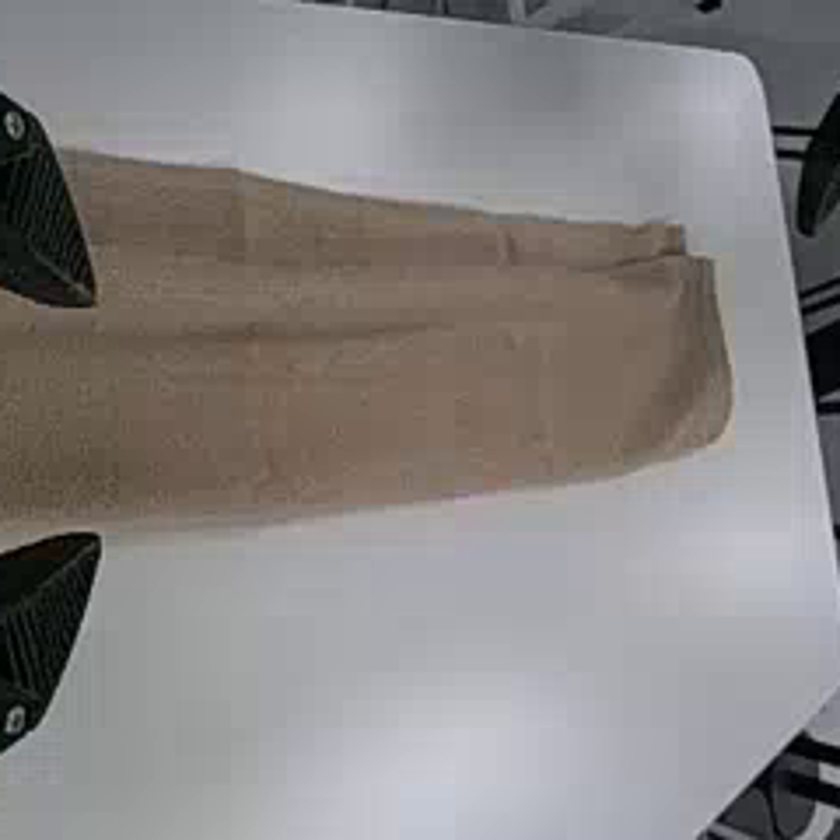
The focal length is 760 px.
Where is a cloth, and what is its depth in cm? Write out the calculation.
Position in the image: (337, 355)
Edge pixels: (214, 170), (239, 519)
Size in the image = √((239 - 214)² + (519 - 170)²) = 350 px
True size ≈ 16.7 cm
Depth = focal length · true size / size in the image = 760 · 16.7 / 350 = 36.3 cm
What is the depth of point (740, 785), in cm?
60.9
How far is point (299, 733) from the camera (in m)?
0.39
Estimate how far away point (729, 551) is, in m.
0.63
